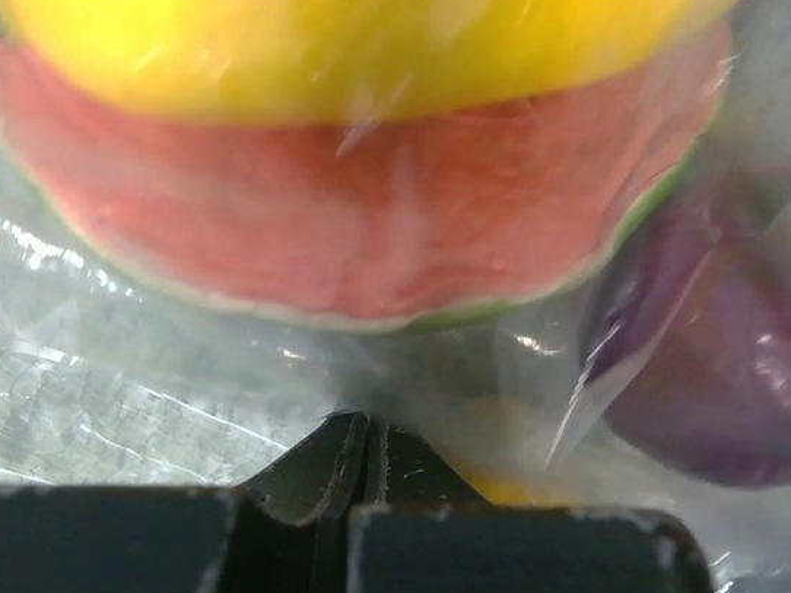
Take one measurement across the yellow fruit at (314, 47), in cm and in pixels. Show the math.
True size ~ 12.2 cm
Edges: (37, 47), (661, 47)
Size in the image = 661 - 37 = 624 px
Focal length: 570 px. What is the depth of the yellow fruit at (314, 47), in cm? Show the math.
Distance from the camera = focal length * true size / size in the image = 570 * 12.2 / 624 = 11.1 cm
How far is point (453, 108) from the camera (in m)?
0.115
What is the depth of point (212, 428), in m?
0.167
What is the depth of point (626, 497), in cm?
18.6
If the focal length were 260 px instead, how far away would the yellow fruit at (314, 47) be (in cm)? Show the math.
Distance from the camera = focal length * true size / size in the image = 260 * 12.2 / 624 = 5.1 cm
